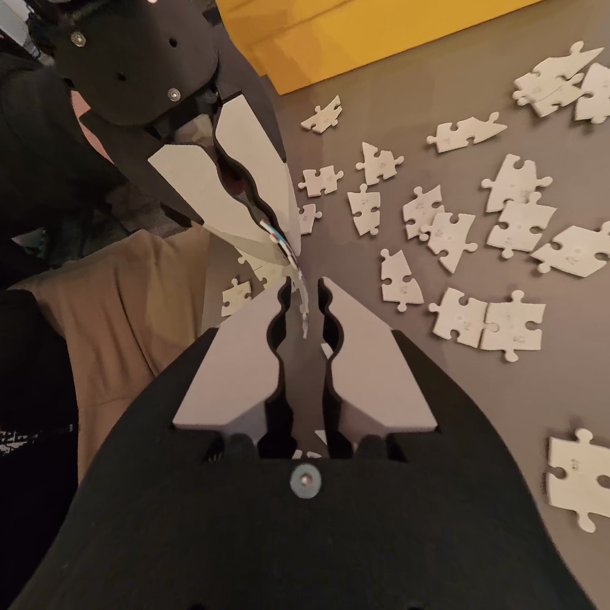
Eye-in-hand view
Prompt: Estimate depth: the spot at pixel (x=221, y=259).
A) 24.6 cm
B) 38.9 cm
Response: A) 24.6 cm

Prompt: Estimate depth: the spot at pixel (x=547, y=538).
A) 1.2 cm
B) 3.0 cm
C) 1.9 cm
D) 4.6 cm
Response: D) 4.6 cm

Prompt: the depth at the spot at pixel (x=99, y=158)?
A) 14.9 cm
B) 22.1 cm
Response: B) 22.1 cm

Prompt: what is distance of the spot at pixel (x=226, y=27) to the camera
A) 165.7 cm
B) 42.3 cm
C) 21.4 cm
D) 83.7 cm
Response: C) 21.4 cm

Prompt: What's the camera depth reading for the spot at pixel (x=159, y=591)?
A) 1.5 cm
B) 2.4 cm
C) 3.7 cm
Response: C) 3.7 cm

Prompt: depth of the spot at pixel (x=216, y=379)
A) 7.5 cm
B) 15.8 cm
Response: A) 7.5 cm

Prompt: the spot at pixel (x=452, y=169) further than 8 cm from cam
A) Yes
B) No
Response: A) Yes

